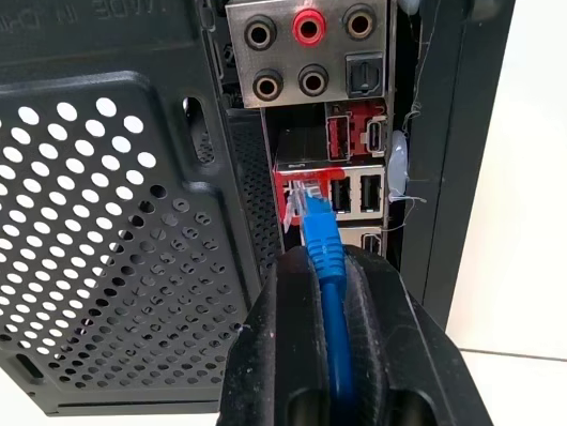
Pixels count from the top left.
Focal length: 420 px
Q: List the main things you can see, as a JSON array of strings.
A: ["computer case", "perforated black panel", "audio jacks", "USB ports", "blue cable with clear plug", "black gripper fingers"]
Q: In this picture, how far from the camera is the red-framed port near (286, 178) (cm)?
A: 12.4 cm
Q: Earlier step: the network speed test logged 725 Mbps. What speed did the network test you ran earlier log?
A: 725 Mbps
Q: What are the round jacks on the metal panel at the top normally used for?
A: Connecting audio devices
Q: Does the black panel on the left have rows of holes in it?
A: Yes, it does
